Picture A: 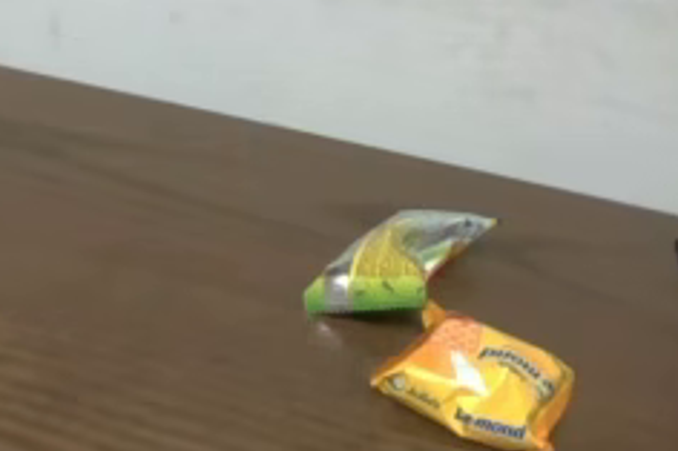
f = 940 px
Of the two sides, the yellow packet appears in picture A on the right.
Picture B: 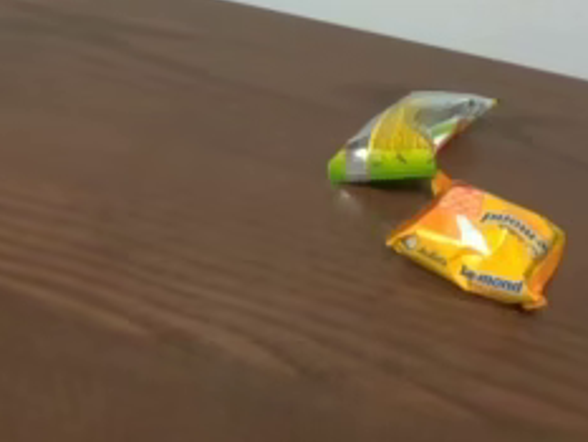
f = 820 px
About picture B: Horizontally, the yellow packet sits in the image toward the right.
